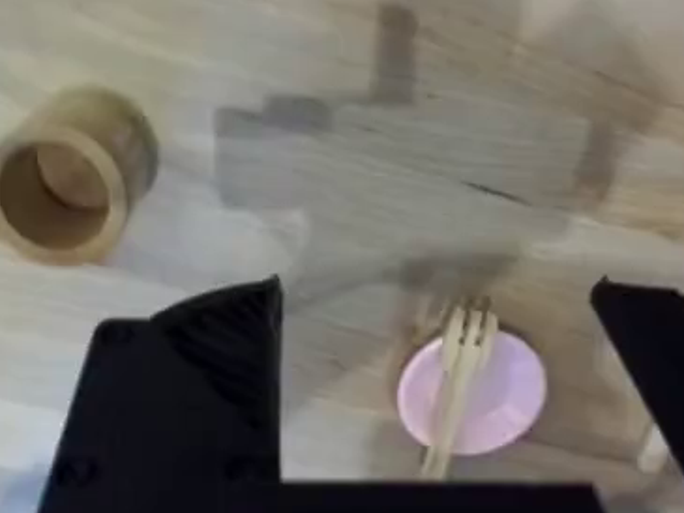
the surface at (160, 296) or the surface at (51, 128) in front: The surface at (51, 128)
greater camera distance (the surface at (135, 191), the surface at (32, 405)): The surface at (32, 405)
depth reading for the surface at (428, 234): 34.5 centimetres
the surface at (639, 19) depth (from camera): 31.5 centimetres
distance from the surface at (639, 19) to the surface at (428, 234): 13.4 centimetres
the surface at (29, 375) distance from lens: 35.4 centimetres
